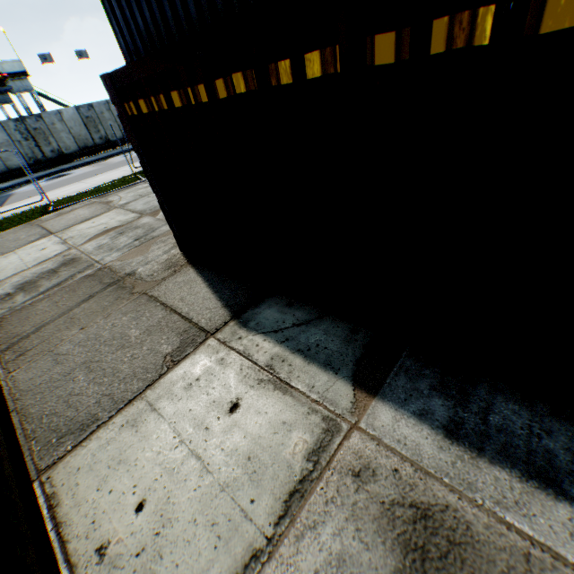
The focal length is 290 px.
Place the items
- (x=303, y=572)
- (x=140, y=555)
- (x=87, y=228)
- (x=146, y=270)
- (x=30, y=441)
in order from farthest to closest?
(x=87, y=228) > (x=146, y=270) > (x=30, y=441) > (x=140, y=555) > (x=303, y=572)

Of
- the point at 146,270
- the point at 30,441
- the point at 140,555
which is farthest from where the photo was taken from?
the point at 146,270

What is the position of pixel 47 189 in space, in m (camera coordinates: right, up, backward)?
(-13.36, 5.42, -15.98)

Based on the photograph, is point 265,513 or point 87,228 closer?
point 265,513

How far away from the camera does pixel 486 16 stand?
5.01 feet

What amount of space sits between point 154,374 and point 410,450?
9.24 ft

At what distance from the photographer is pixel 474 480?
207 cm

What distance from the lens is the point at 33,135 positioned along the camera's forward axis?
20797 millimetres

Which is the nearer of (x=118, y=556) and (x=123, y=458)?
(x=118, y=556)

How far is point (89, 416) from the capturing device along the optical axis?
3113 mm

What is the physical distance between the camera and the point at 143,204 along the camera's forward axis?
942 centimetres

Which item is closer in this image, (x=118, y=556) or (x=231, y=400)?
(x=118, y=556)

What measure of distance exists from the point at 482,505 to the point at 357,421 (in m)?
0.97

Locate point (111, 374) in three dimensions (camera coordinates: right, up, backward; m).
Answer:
(-2.17, -1.08, -3.55)

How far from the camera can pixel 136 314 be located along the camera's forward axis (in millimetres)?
4484

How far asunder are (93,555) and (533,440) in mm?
3411

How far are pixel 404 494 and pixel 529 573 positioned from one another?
72 centimetres

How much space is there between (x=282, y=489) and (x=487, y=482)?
1.49m

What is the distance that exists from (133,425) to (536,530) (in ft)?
11.0

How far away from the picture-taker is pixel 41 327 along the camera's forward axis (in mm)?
4664

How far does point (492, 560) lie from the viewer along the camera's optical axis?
1.74 metres

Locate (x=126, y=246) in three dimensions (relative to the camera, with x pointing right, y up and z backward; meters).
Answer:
(-3.81, 0.97, -6.79)

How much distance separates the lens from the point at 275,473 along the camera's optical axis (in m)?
2.34
